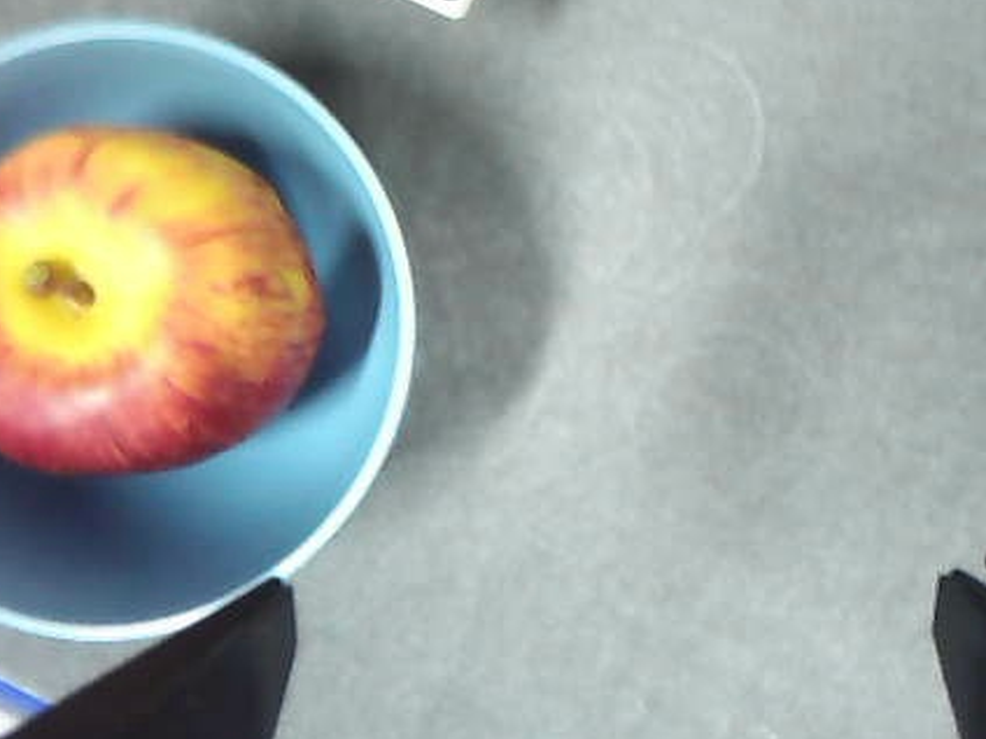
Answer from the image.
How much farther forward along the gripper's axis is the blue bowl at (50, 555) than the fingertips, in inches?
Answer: Around 3.5 in to go.
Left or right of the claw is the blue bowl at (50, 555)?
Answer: Looks like left.
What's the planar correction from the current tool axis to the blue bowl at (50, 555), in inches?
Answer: Shift 4.8 in left and 1.9 in down.
